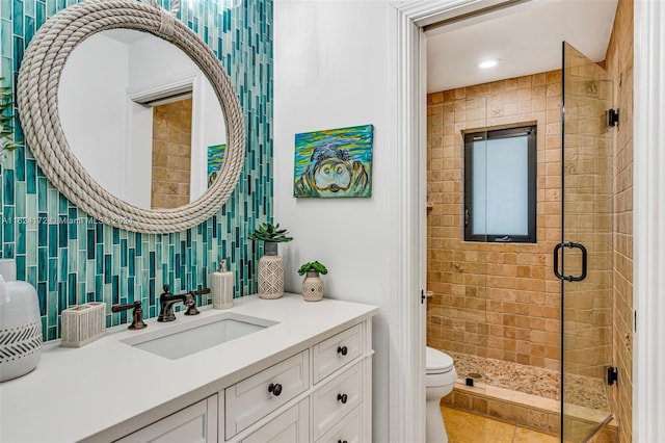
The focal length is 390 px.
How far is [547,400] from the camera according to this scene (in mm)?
2643

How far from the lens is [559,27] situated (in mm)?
2357

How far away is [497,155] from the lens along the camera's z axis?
3260mm

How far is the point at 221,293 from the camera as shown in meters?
1.57

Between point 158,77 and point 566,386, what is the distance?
2375 mm

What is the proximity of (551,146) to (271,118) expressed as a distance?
2297mm

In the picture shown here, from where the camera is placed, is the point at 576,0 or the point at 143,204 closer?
the point at 143,204

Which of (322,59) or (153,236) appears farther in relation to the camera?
(322,59)

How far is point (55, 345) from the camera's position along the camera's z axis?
1094 mm

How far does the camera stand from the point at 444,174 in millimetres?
3436

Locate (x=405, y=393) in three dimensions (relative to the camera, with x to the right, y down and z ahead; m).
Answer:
(0.31, 0.73, 1.64)

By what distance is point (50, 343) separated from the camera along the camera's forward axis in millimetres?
1104

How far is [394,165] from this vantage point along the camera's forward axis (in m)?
1.65

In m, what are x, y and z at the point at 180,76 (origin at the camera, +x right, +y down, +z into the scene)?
(-0.61, -0.58, 1.53)

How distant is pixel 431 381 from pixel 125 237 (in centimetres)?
173

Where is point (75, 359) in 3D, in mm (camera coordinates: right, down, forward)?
(-668, 358, 1002)

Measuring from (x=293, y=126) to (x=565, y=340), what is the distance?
69.2 inches

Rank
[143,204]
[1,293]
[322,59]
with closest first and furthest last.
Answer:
[1,293] < [143,204] < [322,59]

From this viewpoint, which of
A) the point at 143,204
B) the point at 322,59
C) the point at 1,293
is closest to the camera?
the point at 1,293

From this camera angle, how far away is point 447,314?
3467 mm

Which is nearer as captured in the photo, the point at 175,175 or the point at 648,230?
the point at 648,230

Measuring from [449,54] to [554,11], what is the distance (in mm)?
709

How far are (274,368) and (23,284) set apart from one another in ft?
2.15
